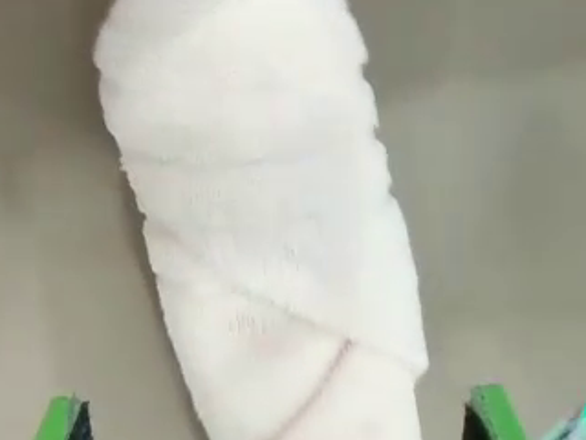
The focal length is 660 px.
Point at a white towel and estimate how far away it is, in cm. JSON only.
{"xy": [238, 101], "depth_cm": 16.8}
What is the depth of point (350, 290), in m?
0.190
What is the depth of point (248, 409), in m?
0.203
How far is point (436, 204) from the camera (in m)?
0.290
